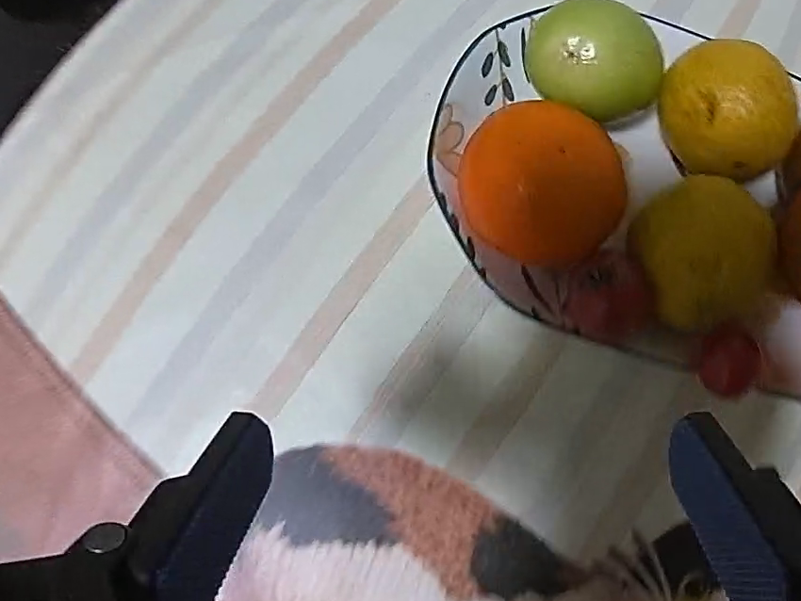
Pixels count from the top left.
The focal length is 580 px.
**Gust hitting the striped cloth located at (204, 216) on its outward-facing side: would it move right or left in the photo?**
Right

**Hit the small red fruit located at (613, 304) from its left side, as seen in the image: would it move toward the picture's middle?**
No

